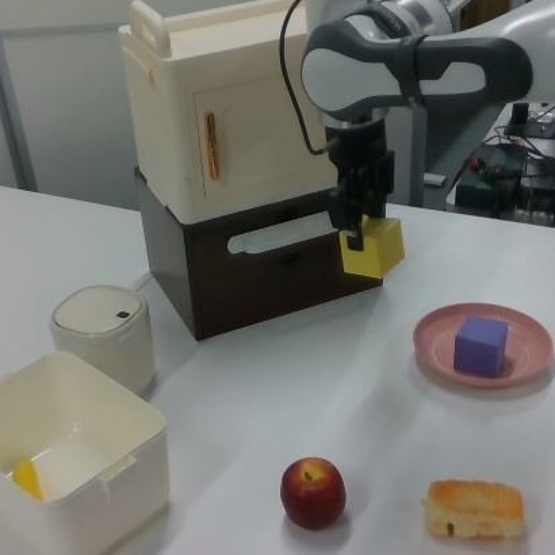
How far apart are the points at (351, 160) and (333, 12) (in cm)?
18.3
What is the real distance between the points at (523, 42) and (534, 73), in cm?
2.9
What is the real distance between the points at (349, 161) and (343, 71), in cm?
20.9
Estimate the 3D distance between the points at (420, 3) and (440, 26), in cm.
3.3
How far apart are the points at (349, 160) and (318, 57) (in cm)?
20.6
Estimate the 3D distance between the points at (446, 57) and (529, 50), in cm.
7.4
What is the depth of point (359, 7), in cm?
91.8
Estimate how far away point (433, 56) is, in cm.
76.1
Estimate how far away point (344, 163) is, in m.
1.033
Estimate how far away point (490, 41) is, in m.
0.723
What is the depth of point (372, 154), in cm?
102.4
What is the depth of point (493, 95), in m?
0.744
